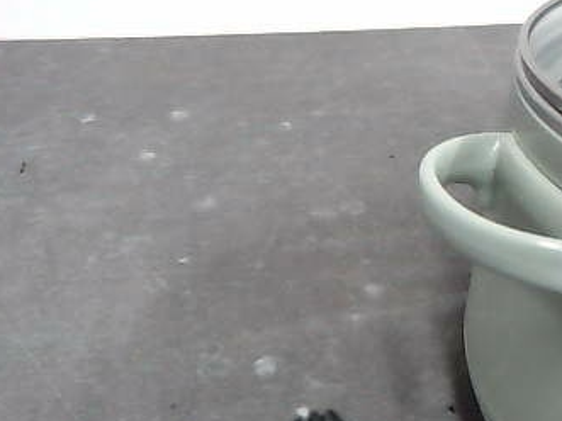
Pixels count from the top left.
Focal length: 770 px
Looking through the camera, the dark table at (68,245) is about 417 mm away.
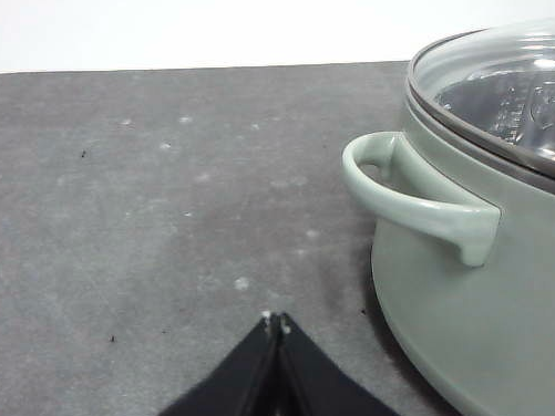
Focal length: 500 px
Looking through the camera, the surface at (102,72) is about 712 mm away.
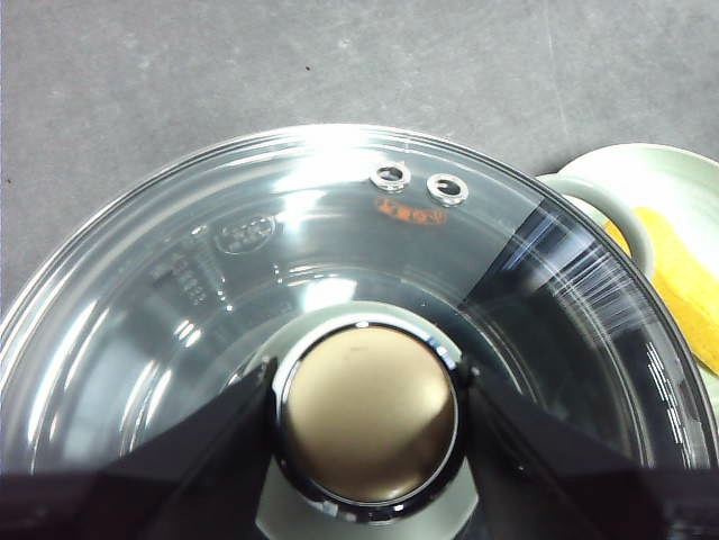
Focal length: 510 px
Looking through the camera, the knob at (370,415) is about 114 mm away.
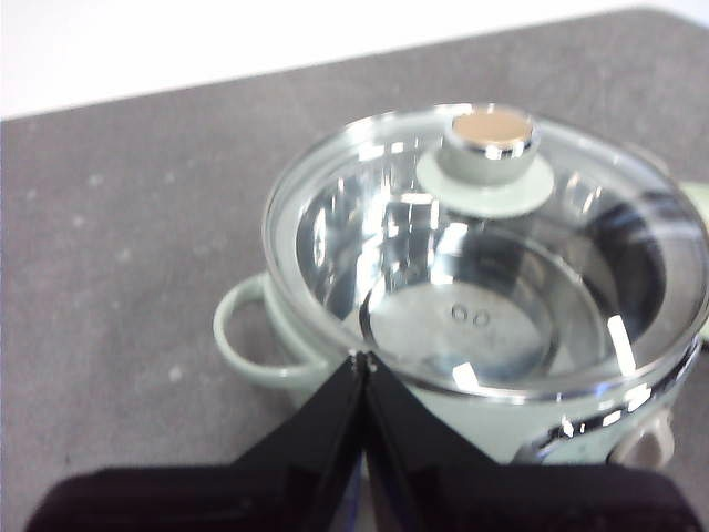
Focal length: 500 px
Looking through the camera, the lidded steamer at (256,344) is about 396 mm away.
